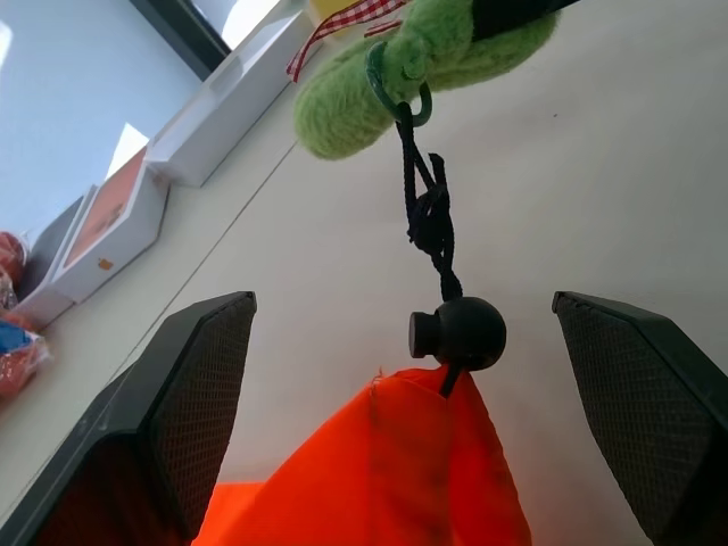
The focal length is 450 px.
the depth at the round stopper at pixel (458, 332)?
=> 9.3 centimeters
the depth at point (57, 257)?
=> 38.8 centimeters
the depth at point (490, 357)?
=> 9.4 centimeters
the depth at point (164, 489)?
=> 6.1 centimeters
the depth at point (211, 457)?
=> 7.3 centimeters
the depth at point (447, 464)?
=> 9.2 centimeters
